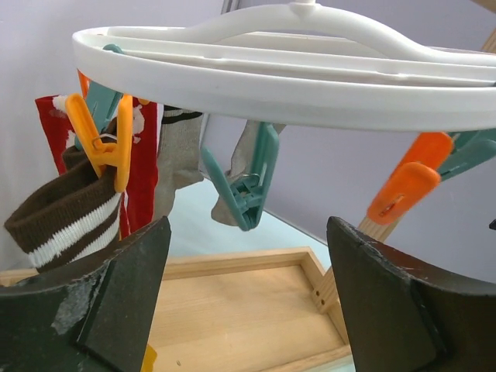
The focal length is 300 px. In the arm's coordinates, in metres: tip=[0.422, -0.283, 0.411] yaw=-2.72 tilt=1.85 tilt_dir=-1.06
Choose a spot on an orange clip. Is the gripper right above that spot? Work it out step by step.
Orange clip: pixel (102, 154)
Spot straight below the gripper: below the picture
Offset right in the picture: about -0.078 m
Offset up in the picture: about 0.022 m
Picture right, in the arm's axes = (cos(yaw), sin(yaw)) = (cos(-2.72), sin(-2.72)) = (-0.912, -0.409)
Picture up, in the arm's axes = (-sin(yaw), cos(yaw)) = (0.409, -0.912)
Move = offset right * picture right + offset up * picture up = -0.078 * (-0.912, -0.409) + 0.022 * (0.409, -0.912) = (0.080, 0.012) m
Goal = tip + move = (0.422, -0.283) + (0.080, 0.012) = (0.502, -0.271) m
Length of the move = sqrt(0.080^2 + 0.012^2) = 0.081 m
Lined up (within 0.02 m)? 0.081 >= 0.02, so no
